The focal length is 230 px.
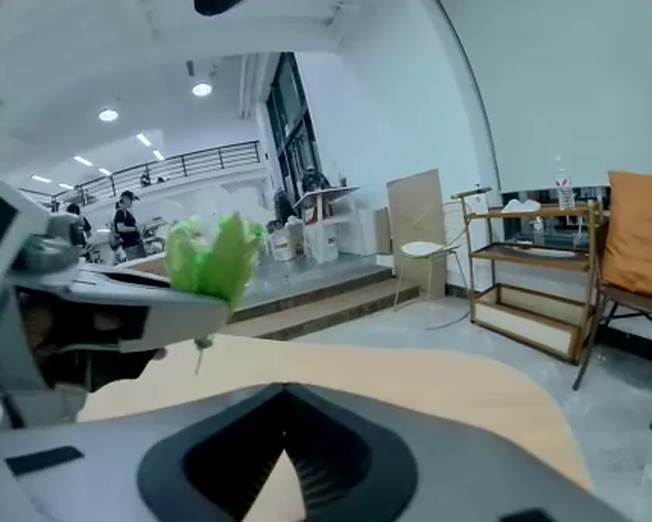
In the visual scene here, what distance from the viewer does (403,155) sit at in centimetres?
193.8

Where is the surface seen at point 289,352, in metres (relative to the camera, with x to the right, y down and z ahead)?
(-0.087, 0.229, 0.543)

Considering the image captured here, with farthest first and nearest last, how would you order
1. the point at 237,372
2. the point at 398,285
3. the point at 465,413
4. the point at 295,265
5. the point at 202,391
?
the point at 295,265 > the point at 398,285 > the point at 237,372 > the point at 202,391 > the point at 465,413

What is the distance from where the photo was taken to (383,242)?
7.917 ft

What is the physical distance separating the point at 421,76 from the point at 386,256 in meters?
1.618

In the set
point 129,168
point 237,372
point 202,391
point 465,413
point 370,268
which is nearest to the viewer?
point 465,413

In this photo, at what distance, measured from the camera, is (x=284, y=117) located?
468.2cm

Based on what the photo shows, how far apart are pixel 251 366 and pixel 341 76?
3047mm

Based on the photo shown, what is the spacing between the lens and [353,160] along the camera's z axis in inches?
104.40

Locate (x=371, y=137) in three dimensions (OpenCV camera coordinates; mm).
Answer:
(495, -1256, 2234)

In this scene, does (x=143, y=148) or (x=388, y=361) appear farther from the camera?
(x=143, y=148)

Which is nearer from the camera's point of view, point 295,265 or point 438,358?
point 438,358

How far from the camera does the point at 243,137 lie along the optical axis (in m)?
4.655

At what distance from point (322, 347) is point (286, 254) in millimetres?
2810

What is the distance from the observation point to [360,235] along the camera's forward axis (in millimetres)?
2556

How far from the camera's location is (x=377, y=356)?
1.568 ft

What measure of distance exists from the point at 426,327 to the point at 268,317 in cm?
113.8

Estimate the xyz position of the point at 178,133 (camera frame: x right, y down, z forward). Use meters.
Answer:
(-3.106, -2.876, 4.013)

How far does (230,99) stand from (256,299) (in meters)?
4.985

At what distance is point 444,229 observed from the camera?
1.732 metres

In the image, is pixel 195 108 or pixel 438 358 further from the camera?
pixel 195 108

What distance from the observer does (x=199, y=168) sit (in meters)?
4.322

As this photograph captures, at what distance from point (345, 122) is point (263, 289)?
215.2 centimetres
